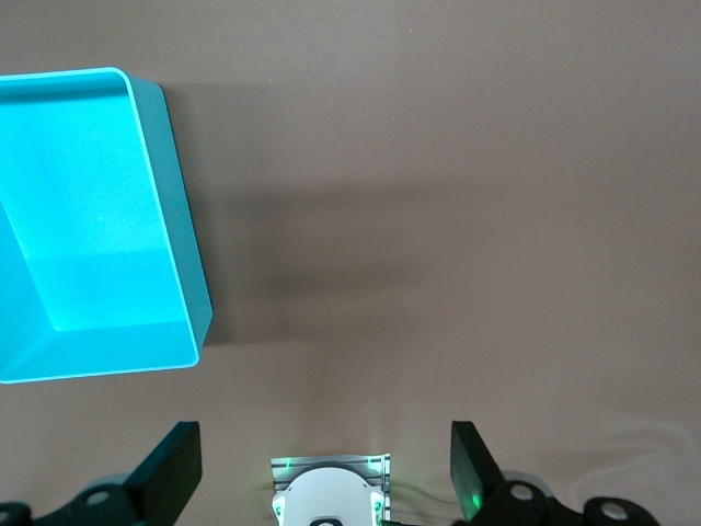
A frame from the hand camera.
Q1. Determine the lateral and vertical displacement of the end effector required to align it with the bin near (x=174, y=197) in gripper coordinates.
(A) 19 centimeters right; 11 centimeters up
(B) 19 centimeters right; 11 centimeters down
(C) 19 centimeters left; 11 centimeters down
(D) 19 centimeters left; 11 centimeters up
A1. D

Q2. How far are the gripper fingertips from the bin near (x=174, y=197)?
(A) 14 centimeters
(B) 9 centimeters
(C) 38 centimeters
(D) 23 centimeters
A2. C

